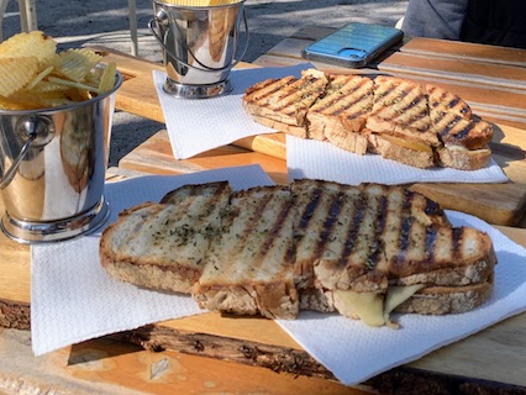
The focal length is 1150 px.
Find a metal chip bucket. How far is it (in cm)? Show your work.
Position in the image: (50, 166)
Edges: (48, 241), (50, 109)
Apparent size = √((50 - 48)² + (241 - 109)²) = 132 px
Actual size ≈ 9.7 cm
Distance = focal length · actual size / apparent size = 1150 · 9.7 / 132 = 84.5 cm
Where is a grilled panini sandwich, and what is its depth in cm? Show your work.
Position in the image: (304, 251)
Edges: (100, 243), (493, 262)
Apparent size = √((493 - 100)² + (262 - 243)²) = 393 px
Actual size ≈ 27.3 cm
Distance = focal length · actual size / apparent size = 1150 · 27.3 / 393 = 79.9 cm
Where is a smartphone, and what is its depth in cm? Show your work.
Position in the image: (353, 45)
Edges: (301, 54), (403, 33)
Apparent size = √((403 - 301)² + (54 - 33)²) = 104 px
Actual size ≈ 11.9 cm
Distance = focal length · actual size / apparent size = 1150 · 11.9 / 104 = 131.6 cm
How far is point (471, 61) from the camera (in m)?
1.306
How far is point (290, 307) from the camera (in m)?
0.768
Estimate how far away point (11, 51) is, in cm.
81.7
